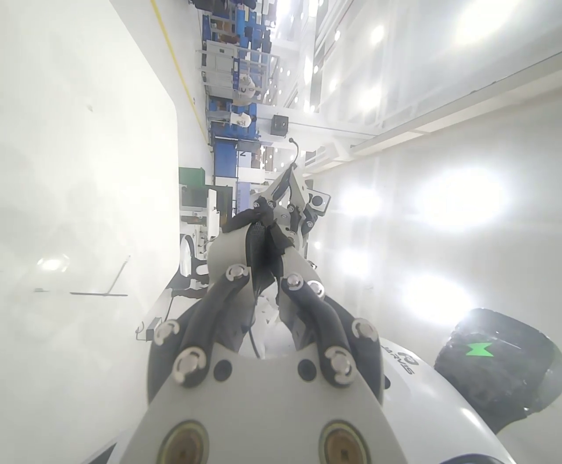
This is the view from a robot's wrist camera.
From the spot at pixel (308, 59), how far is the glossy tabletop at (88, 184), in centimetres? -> 659
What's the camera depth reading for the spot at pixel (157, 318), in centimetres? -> 236
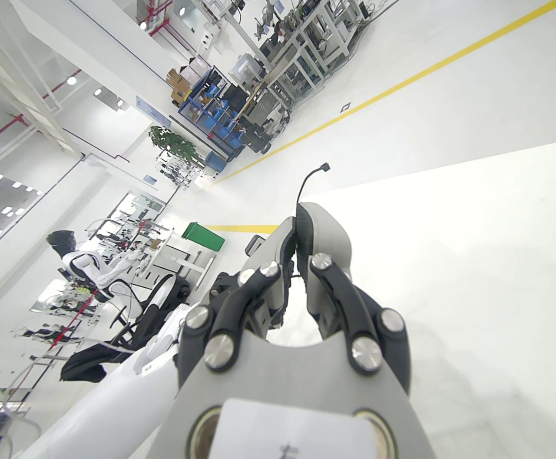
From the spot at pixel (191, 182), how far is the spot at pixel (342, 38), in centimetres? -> 516
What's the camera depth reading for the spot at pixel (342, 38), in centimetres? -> 299
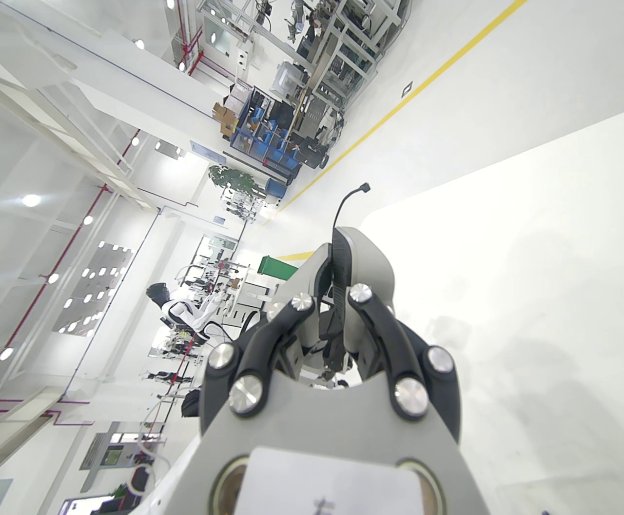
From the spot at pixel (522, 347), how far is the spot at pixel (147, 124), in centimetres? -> 626
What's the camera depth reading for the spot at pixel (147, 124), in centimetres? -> 442
